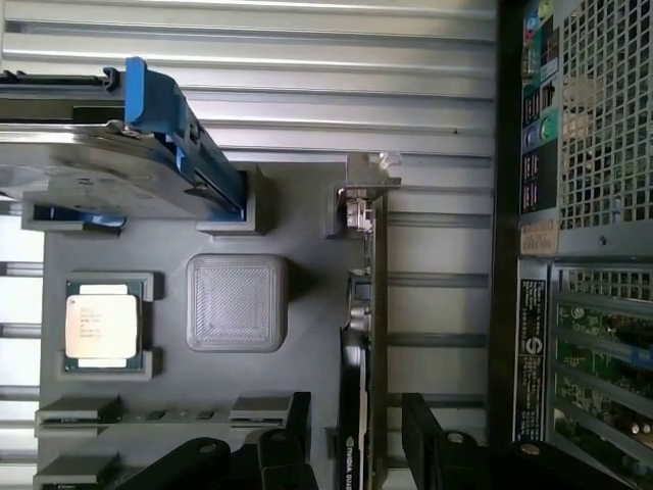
Comparing how far the surface at x=503, y=249 and the surface at x=580, y=53 are from the camera, the nearer is the surface at x=580, y=53.
The camera is separated from the surface at x=460, y=430 by 25.5cm.
The z-distance from the camera to the surface at x=322, y=242 is 25.3cm.
The range from the camera to the surface at x=617, y=273 is 18.7cm.
